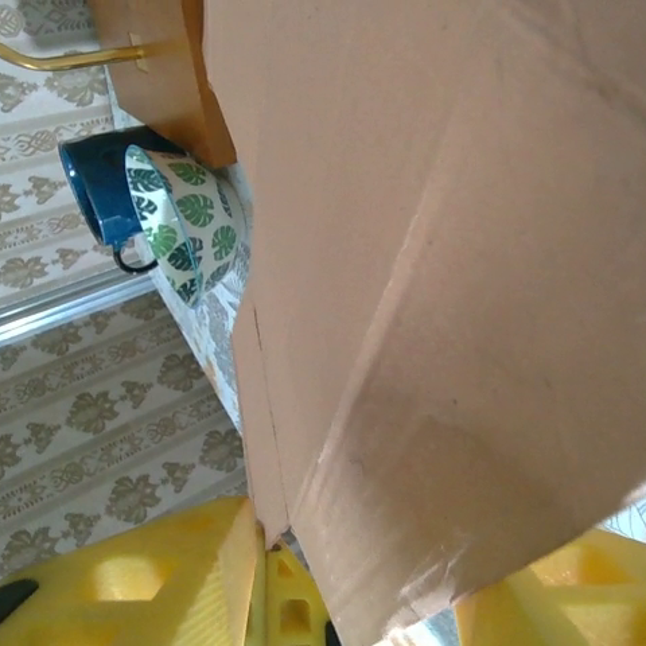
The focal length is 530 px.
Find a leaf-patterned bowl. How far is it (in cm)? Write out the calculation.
Position in the image: (189, 211)
Edges: (164, 153), (218, 281)
Span in pixels = sqrt((218 - 164)^2 + (281 - 153)^2) = 139 px
Actual span: about 9.2 cm
Distance from the camera = focal length * actual span / span in pixels = 530 * 9.2 / 139 = 35.1 cm
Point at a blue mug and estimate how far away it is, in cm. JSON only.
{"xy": [93, 160], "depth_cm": 40.2}
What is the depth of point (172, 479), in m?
0.738
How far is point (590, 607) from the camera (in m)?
0.058
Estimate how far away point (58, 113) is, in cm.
57.8
